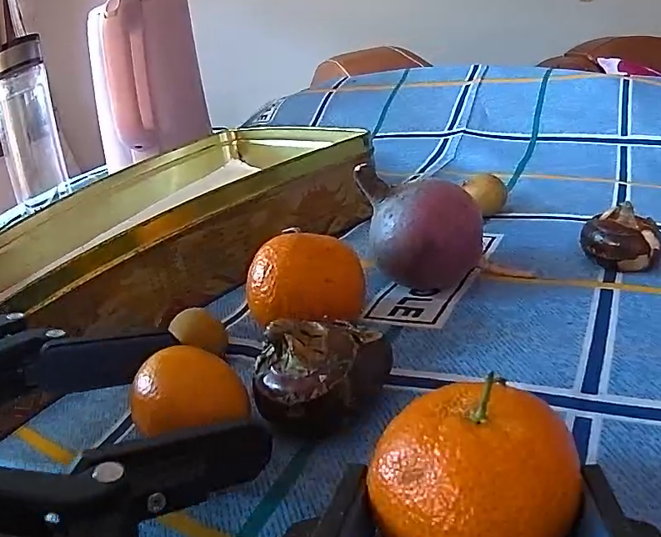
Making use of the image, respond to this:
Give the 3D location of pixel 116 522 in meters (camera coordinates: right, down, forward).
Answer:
(-0.047, 0.048, 0.089)

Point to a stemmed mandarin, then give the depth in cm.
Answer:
[476, 481], 8.4 cm

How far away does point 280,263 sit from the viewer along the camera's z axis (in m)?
0.184

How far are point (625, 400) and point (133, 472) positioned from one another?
0.139 meters

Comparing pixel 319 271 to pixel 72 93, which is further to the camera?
pixel 72 93

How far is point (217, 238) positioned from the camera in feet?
0.832

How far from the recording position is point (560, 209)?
0.926ft

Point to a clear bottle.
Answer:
[26, 122]

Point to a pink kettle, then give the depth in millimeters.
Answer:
[147,72], 498 millimeters

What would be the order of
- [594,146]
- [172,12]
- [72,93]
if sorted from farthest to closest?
[72,93] > [172,12] > [594,146]

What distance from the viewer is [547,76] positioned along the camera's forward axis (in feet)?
1.419

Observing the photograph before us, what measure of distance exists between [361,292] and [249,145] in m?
0.285

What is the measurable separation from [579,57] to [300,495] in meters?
2.815

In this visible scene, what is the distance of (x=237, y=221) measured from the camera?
0.260 meters

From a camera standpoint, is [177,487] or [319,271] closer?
[177,487]

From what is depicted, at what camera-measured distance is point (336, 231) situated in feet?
1.004

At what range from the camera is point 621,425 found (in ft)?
0.410

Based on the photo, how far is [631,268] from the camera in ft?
0.660

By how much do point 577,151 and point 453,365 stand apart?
28.4 centimetres

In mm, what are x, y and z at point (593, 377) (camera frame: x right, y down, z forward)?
(84, 34, 147)
